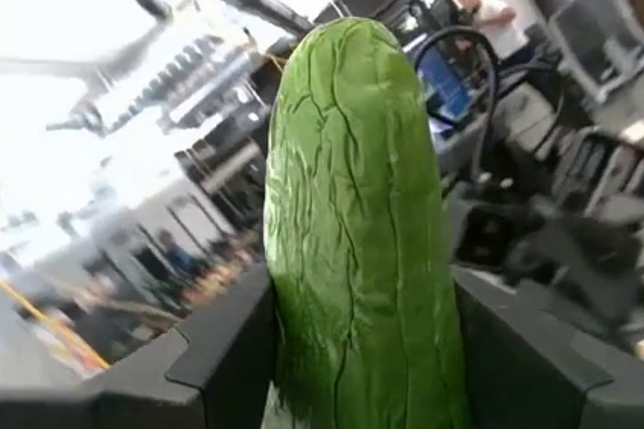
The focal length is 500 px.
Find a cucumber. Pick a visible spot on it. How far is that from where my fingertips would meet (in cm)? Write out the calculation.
Where the fingertips would meet: at (363, 296), depth: about 11.0 cm
Cucumber: at (366, 420), depth: about 8.3 cm
Ahead = object depth - fingertip depth = 8.3 - 11.0 = -2.7 cm
Right of the fingertips: about -0.2 cm
Down from the fingertips: about 1.7 cm
Distance = sqrt(ahead^2 + right^2 + down^2) = sqrt((-2.7)^2 + (-0.2)^2 + 1.7^2) = 3.2 cm
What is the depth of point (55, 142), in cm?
445.6
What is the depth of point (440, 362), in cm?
8.6
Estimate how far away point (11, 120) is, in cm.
380.9
